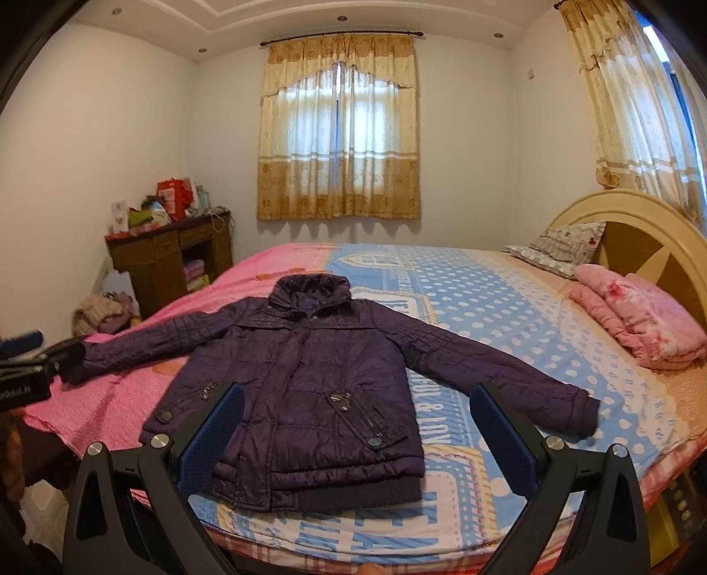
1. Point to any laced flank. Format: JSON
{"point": null}
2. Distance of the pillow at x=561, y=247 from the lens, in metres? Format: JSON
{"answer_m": 1.2}
